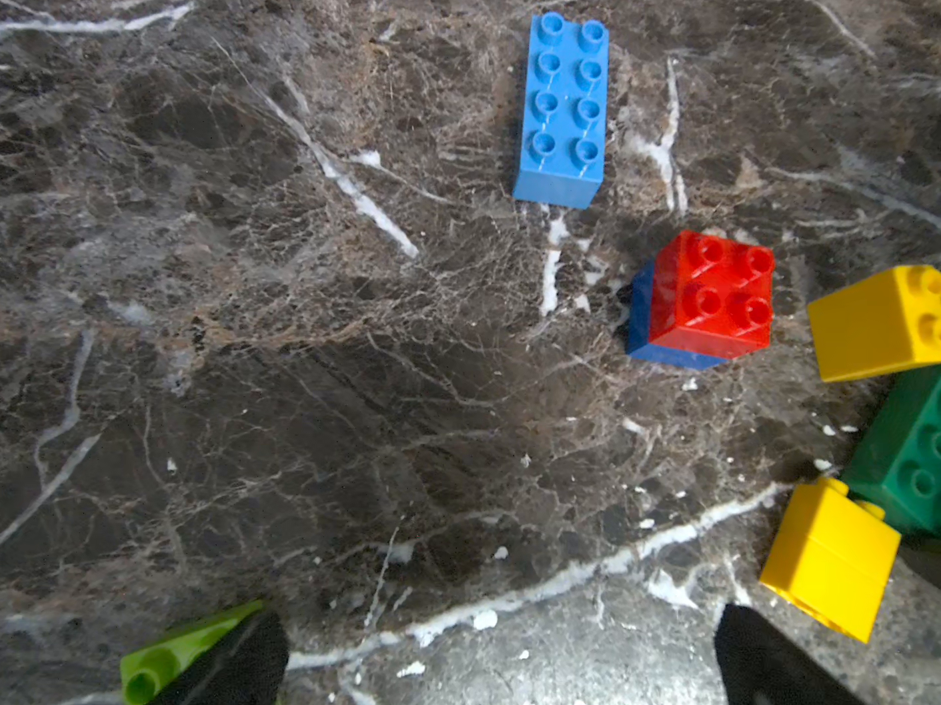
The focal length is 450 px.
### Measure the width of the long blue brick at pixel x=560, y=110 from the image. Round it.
3cm

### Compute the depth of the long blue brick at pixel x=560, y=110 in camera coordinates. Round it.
17cm

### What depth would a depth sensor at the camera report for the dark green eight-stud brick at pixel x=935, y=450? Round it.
16cm

